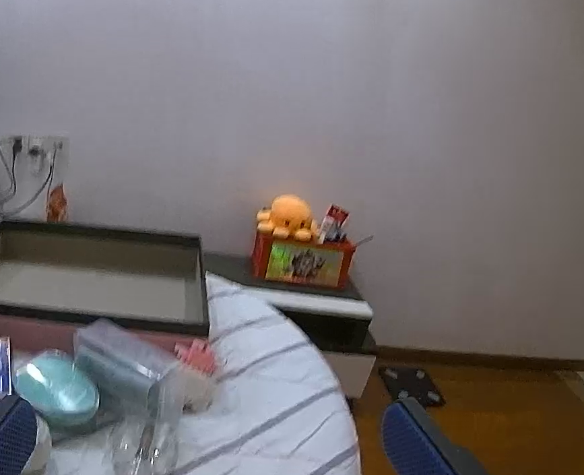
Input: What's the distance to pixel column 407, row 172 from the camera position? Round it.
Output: 1.61 m
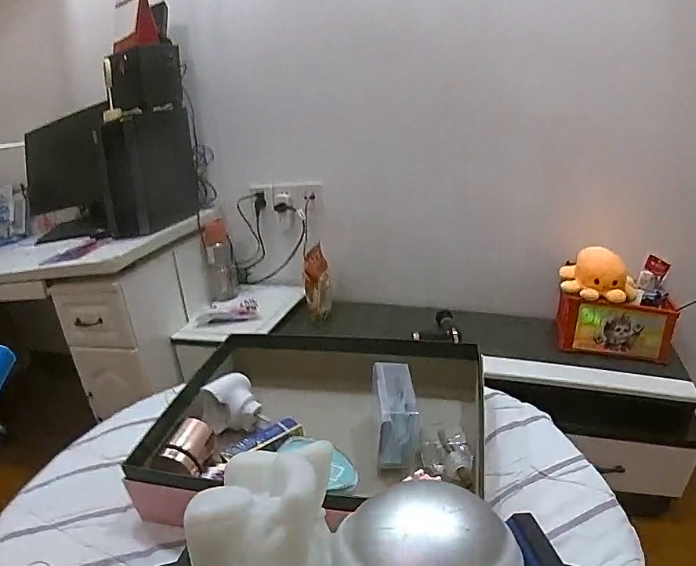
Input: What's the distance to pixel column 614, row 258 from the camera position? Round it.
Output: 1.12 m
